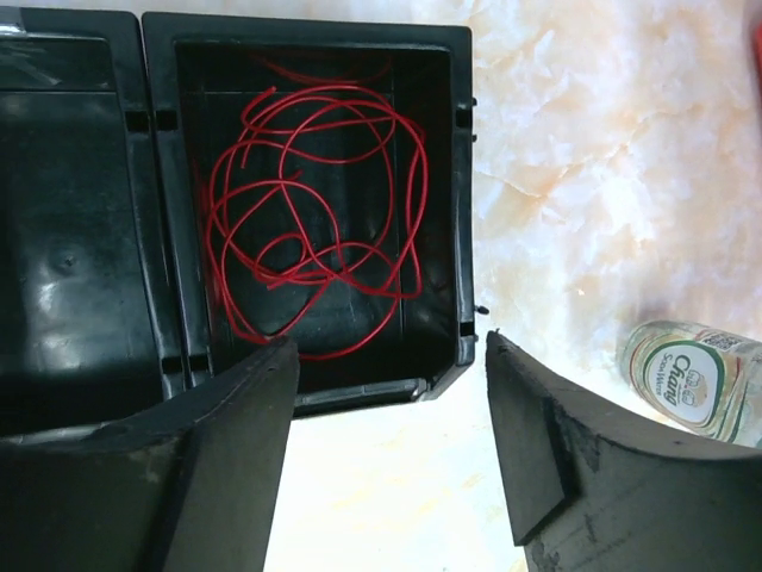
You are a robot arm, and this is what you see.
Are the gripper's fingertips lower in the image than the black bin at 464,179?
yes
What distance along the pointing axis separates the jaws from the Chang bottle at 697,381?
1.9 in
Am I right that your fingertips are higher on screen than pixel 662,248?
no
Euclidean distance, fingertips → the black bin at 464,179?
3.4 in
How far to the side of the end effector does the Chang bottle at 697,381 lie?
right by 7.0 in
